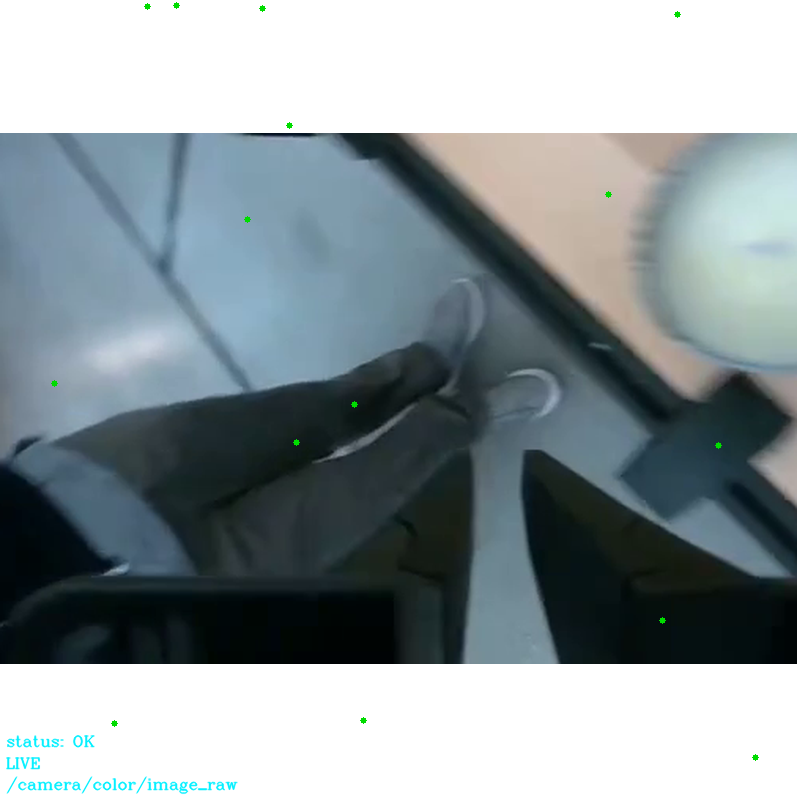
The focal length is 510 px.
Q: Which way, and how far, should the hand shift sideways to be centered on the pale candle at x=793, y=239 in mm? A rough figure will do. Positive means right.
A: 66
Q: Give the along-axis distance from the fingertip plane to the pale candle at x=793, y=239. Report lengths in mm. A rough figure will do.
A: 20
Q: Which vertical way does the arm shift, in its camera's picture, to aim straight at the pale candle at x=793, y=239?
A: up
